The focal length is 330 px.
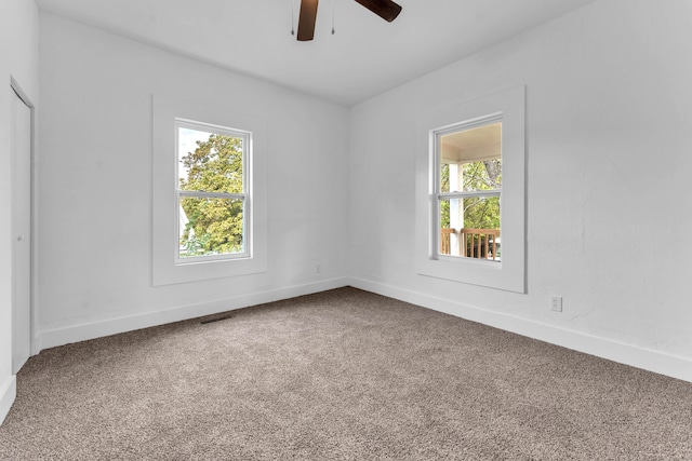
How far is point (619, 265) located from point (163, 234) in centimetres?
370

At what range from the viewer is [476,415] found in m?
1.70

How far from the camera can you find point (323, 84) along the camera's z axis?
3.93 m

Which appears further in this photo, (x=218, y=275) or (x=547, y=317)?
(x=218, y=275)

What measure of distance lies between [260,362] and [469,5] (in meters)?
3.00

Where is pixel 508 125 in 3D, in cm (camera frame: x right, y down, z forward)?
(143, -92, 294)

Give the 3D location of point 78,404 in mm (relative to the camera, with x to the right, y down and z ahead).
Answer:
(-1426, 927, 1784)

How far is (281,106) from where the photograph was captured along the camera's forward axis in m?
3.99

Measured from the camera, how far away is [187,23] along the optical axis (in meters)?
2.70

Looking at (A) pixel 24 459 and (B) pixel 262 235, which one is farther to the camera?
(B) pixel 262 235

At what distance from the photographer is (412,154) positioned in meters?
3.83

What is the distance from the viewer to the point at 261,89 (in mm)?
3787

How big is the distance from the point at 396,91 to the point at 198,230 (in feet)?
9.03

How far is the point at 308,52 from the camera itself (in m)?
3.19

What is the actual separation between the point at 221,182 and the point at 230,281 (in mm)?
1060

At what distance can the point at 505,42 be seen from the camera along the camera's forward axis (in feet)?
9.70

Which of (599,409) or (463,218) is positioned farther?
(463,218)

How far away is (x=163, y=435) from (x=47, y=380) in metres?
1.11

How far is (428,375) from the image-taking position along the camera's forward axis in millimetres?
2129

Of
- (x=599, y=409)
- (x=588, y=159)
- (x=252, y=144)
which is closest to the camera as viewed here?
(x=599, y=409)

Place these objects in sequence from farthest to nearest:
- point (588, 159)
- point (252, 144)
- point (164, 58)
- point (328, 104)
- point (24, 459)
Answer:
1. point (328, 104)
2. point (252, 144)
3. point (164, 58)
4. point (588, 159)
5. point (24, 459)

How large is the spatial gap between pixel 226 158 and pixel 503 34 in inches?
114

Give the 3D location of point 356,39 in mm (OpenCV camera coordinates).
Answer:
(91, -1692, 2961)
